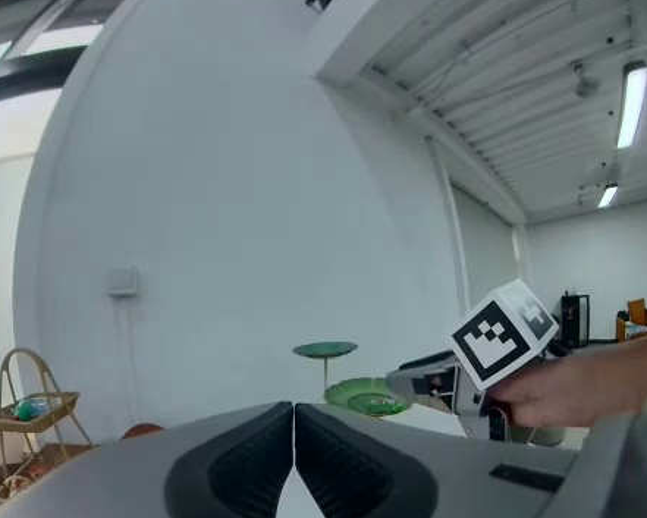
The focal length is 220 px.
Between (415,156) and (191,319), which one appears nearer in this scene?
(191,319)

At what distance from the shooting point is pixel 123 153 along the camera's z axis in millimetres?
546

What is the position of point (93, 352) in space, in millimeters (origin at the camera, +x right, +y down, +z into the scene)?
(-644, 243, 390)

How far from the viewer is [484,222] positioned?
9.376 feet

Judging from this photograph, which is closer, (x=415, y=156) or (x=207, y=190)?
(x=207, y=190)

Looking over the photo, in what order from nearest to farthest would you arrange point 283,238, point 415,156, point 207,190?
point 207,190 → point 283,238 → point 415,156

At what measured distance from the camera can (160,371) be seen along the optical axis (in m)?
0.488

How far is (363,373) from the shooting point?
0.903m

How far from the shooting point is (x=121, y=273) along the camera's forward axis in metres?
0.475

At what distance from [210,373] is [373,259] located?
84.9 centimetres

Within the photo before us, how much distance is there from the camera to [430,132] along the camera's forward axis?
1790mm

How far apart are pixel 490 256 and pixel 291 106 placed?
3.083 m

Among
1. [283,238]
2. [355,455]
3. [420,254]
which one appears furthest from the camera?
[420,254]

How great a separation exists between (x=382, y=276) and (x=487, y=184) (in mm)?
2734

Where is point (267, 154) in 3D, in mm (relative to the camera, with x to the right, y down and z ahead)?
(-214, -426, 854)

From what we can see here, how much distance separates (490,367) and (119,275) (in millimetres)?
782

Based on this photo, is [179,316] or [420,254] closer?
[179,316]

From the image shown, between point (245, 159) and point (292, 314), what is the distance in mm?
615

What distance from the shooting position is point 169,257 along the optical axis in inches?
22.86

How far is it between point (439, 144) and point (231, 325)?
2.277 meters

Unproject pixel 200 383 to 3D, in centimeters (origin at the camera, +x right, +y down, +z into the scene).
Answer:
(-37.2, 37.6, 54.3)

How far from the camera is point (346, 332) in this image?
0.895m

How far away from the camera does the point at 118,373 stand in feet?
1.368
